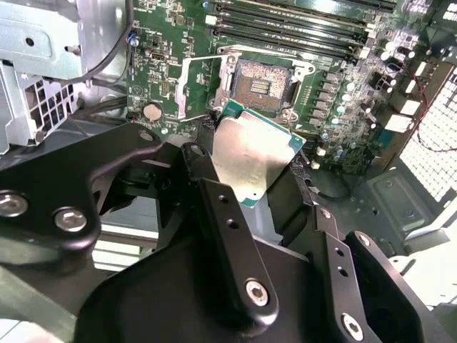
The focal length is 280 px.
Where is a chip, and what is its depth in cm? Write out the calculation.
Position in the image: (253, 161)
Edges: (213, 137), (279, 175)
Size in pixels = sqrt((279 - 213)**2 + (175 - 137)**2) = 76 px
Physical size ~ 4.1 cm
Distance = focal length * physical size / size in pixels = 280 * 4.1 / 76 = 15.1 cm
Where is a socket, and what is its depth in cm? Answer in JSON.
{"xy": [260, 81], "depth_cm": 29.9}
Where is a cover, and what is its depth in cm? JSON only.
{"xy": [194, 87], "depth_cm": 30.9}
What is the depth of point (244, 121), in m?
0.14
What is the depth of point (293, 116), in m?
0.32
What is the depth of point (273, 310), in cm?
6.1
